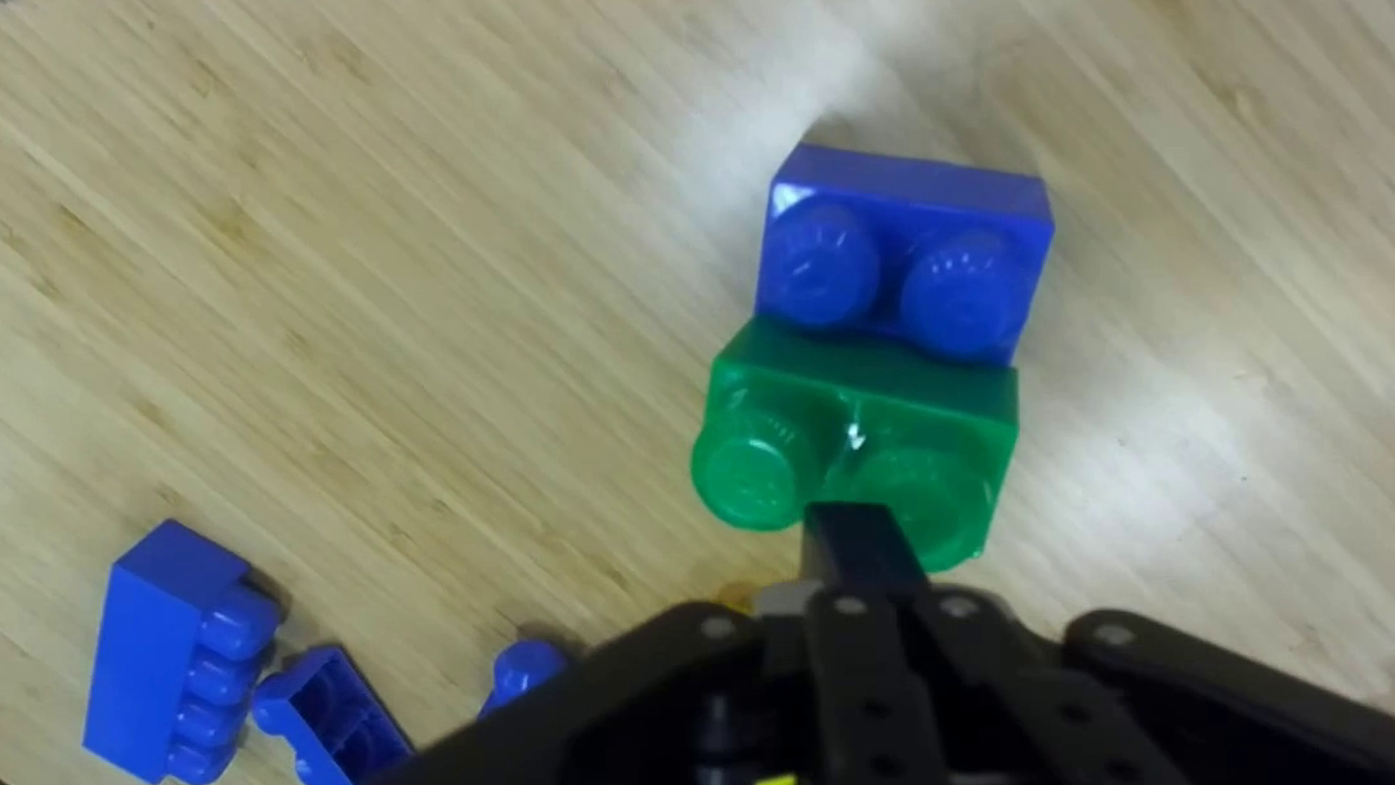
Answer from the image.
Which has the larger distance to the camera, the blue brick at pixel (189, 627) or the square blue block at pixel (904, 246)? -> The blue brick is deeper.
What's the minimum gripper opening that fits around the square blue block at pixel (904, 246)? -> About 6.0 cm across.
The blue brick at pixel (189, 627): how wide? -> Probably around 6.1 cm.
